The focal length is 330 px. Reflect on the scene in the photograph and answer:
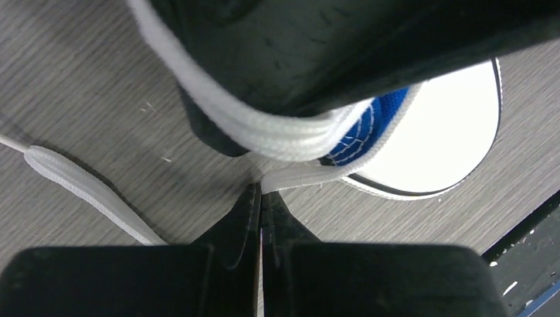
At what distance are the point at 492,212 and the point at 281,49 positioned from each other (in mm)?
201

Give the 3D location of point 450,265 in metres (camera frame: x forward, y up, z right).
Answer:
(0.034, -0.011, 0.017)

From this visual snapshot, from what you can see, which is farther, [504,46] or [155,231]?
[155,231]

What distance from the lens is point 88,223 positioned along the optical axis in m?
0.136

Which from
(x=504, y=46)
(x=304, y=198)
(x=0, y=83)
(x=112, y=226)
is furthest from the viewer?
(x=304, y=198)

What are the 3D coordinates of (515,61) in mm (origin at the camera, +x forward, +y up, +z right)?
(169, 48, 117)

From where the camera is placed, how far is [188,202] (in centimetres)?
14.5

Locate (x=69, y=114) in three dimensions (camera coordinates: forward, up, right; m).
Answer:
(0.120, 0.017, -0.078)

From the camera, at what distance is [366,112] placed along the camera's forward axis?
0.102 m

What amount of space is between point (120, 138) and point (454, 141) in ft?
0.429

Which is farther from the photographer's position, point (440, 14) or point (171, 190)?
point (171, 190)

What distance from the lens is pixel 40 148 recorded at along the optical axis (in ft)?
0.396

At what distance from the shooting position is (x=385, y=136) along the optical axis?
105 millimetres

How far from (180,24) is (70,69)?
0.091m

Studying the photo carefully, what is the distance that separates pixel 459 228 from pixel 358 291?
19.3cm

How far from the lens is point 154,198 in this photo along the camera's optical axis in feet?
0.459

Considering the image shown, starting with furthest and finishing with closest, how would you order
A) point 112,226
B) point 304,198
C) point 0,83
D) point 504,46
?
point 304,198
point 112,226
point 0,83
point 504,46

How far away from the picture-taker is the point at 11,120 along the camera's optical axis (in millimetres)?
115

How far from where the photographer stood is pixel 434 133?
0.421 feet

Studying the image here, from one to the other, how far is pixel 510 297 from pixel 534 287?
0.060ft

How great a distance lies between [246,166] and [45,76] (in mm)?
83

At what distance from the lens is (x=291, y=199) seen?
159 mm

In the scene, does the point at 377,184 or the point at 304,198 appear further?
the point at 304,198
